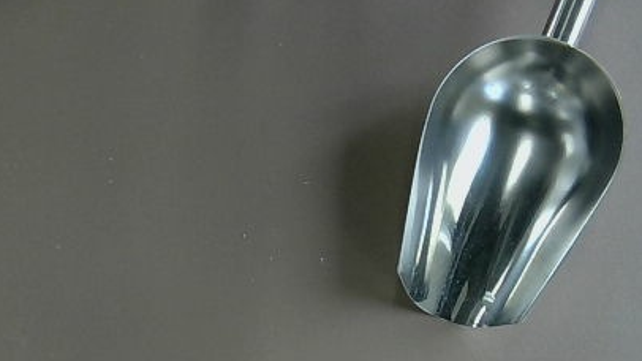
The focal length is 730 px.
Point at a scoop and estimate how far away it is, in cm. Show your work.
Position in the image: (522, 133)
Endpoints: (445, 80), (621, 118)
Size in the image = √((621 − 445)² + (118 − 80)²) = 180 px
Real size ≈ 8.9 cm
Distance from the camera = focal length × real size / size in the image = 730 × 8.9 / 180 = 36.1 cm
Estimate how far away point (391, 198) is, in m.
0.399
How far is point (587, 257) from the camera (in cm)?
40.0
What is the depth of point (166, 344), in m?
0.389
